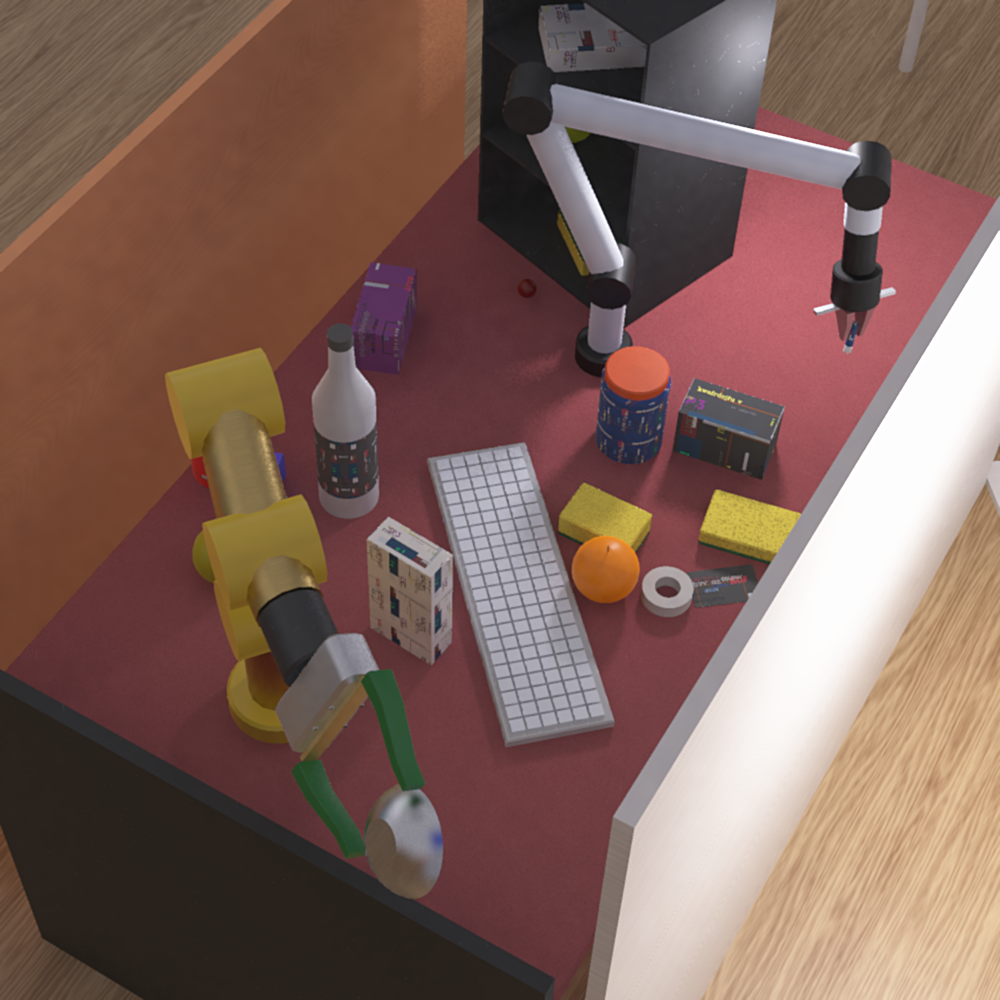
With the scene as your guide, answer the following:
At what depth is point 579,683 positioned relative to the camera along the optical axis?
7.371ft

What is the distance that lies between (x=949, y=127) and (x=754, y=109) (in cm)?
145.9

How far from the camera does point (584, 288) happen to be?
2661mm

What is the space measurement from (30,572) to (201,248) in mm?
510

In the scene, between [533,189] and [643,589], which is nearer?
[643,589]

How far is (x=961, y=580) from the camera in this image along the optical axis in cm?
312.5

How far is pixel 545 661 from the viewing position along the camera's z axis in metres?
2.261

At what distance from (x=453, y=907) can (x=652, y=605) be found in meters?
0.462

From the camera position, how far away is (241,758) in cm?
218.8

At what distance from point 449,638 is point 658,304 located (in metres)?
0.638

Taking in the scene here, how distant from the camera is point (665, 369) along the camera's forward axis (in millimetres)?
2389

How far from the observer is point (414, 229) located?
2732 mm

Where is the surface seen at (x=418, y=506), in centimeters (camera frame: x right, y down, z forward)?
(-10.4, 0.8, 242.1)

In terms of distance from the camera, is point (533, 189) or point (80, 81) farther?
point (80, 81)

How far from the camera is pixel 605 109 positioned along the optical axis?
2249 mm

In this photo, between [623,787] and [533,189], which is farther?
[533,189]

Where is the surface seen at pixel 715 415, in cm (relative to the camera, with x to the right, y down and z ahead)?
(27.4, -10.8, 242.6)
